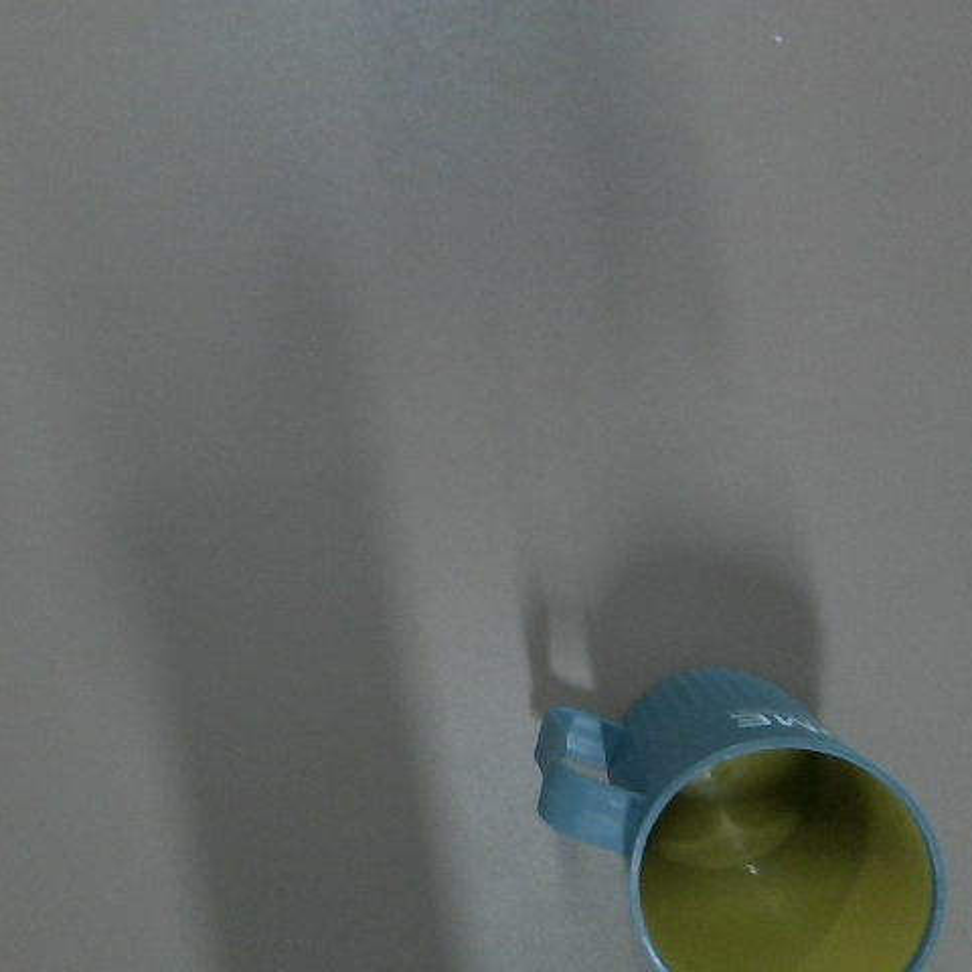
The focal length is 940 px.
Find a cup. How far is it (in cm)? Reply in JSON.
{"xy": [772, 835], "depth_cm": 34.2}
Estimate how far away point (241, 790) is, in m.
0.355
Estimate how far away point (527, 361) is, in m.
0.343
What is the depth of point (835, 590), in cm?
34.0
